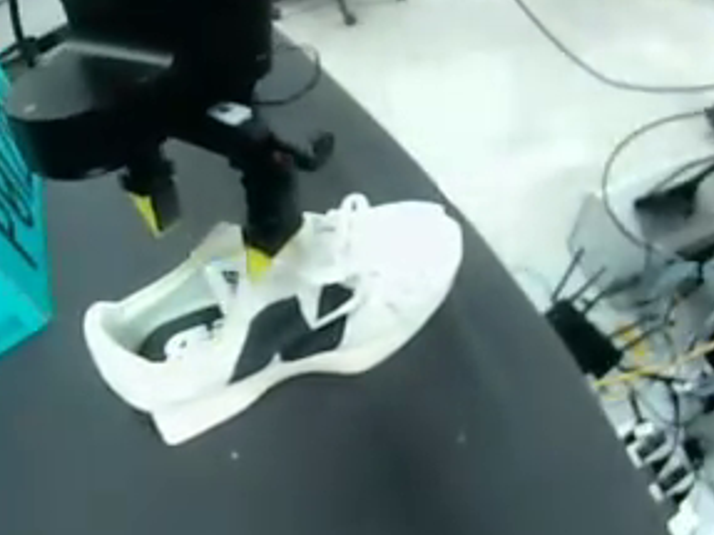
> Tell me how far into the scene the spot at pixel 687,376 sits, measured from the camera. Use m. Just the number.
0.977
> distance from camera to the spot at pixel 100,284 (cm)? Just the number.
47.4
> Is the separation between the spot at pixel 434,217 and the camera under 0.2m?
No.
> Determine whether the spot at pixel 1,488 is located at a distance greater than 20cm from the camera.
Yes.
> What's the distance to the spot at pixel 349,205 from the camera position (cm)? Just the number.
38.6
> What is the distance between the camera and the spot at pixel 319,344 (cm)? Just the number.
36.8
